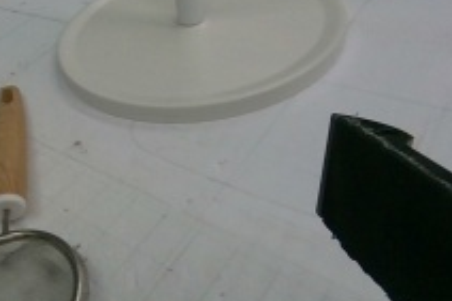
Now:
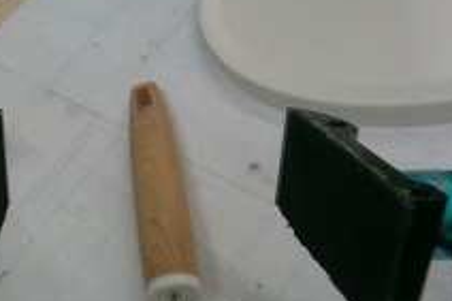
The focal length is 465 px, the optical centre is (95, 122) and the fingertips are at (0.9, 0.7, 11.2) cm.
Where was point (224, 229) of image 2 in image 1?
[50, 179]
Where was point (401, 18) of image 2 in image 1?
[181, 62]
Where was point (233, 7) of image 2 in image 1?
[82, 46]
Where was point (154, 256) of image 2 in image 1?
out of view
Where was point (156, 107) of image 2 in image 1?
[16, 102]
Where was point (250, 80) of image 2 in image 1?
[87, 90]
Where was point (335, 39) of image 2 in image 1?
[142, 71]
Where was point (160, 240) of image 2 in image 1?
[3, 175]
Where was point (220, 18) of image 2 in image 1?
[73, 53]
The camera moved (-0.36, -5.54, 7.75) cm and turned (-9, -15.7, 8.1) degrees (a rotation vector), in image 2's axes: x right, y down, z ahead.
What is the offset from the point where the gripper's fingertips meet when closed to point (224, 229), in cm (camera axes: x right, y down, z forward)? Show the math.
In image 1: (50, 179)
Lens distortion: small
Corrected for the turn = (50, 179) rotated by (9, 15.7, -8.1) degrees = (182, 102)
Disparity in y = 102 - 229 = -127 px
Pixels from centre = 102 - 122 = -20 px
Depth = (focal length · move down - pixels from centre · move ahead) / disparity = (465 · (-5.54) - (-20) · 7.75) / (-127) = (-2576.1 - (-155)) / (-127) = -2421.1 / (-127) = 19.1 cm
Right of the camera = (x - centre x) · depth / focal length = (224 - 95) · 19.1 / 465 = 5.3 cm
Down from the camera = (y - centre y) · depth / focal length = (229 - 122) · 19.1 / 465 = 4.4 cm
Offset = (right, down, depth) - fingertips = (5.3, 4.4, 19.1) - (0.9, 0.7, 11.2) = (4.4, 3.7, 7.9) cm
Between the fingers? no
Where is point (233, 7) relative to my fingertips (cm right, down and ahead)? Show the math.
In image 1: (82, 46)
Lens distortion: small
Corrected for the turn = (82, 46) rotated by (9, 15.7, -8.1) degrees = (197, -42)
Disparity in y = -42 - 7 = -49 px
Pixels from centre = -42 - 122 = -164 px
Depth = (focal length · move down - pixels from centre · move ahead) / disparity = (465 · (-5.54) - (-164) · 7.75) / (-49) = (-2576.1 - (-1271)) / (-49) = -1305.1 / (-49) = 26.6 cm
Right of the camera = (x - centre x) · depth / focal length = (233 - 95) · 26.6 / 465 = 7.9 cm
Down from the camera = (y - centre y) · depth / focal length = (7 - 122) · 26.6 / 465 = -6.6 cm
Offset = (right, down, depth) - fingertips = (7.9, -6.6, 26.6) - (0.9, 0.7, 11.2) = (7.0, -7.3, 15.4) cm
Between the fingers? no
